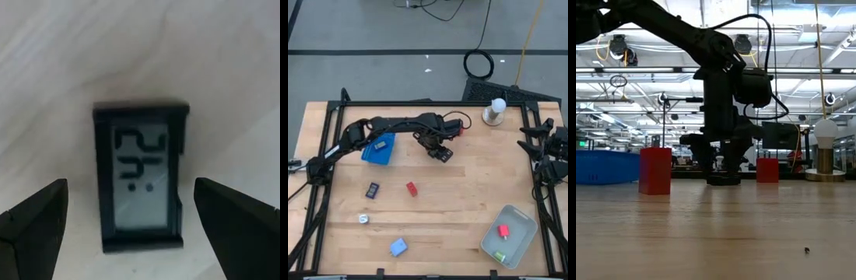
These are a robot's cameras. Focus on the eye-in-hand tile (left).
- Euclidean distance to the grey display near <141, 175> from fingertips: 0.4 in.
